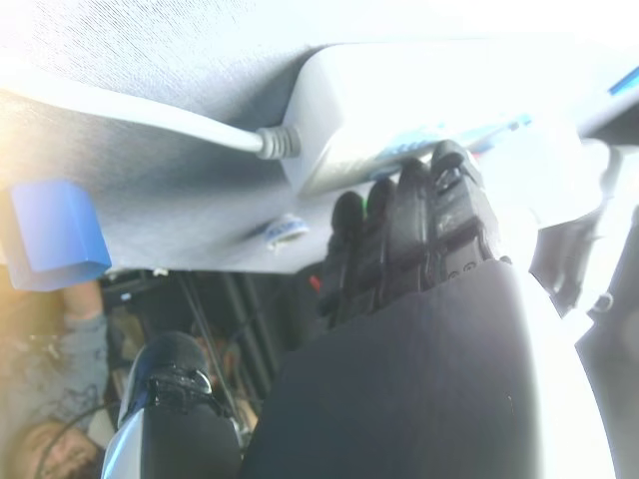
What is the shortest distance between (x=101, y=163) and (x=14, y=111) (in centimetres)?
3.8

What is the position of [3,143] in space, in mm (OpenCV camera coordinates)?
(-100, -33, 94)

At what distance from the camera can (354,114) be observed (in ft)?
0.349

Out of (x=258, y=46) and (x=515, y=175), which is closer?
(x=258, y=46)

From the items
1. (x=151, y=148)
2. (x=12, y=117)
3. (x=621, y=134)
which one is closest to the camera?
(x=12, y=117)

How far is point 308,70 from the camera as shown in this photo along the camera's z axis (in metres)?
0.111

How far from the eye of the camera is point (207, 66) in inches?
3.90

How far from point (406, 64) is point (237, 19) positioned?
0.061m

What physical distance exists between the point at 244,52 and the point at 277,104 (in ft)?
0.107

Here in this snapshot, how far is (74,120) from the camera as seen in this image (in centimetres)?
9.8

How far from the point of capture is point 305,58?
0.371ft

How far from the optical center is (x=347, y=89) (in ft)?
0.350

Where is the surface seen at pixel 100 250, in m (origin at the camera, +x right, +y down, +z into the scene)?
(-0.095, -0.002, 0.128)

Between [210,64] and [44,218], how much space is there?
0.081 m

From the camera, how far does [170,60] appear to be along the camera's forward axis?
92 mm

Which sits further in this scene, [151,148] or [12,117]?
[151,148]

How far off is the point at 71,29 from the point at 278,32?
0.051m

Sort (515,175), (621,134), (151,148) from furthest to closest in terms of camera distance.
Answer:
1. (621,134)
2. (515,175)
3. (151,148)

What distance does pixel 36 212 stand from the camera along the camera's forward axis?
114 mm

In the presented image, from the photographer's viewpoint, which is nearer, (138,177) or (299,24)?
(299,24)

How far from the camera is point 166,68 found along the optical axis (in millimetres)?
93

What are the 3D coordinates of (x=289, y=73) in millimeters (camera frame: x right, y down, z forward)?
(-19, -65, 117)
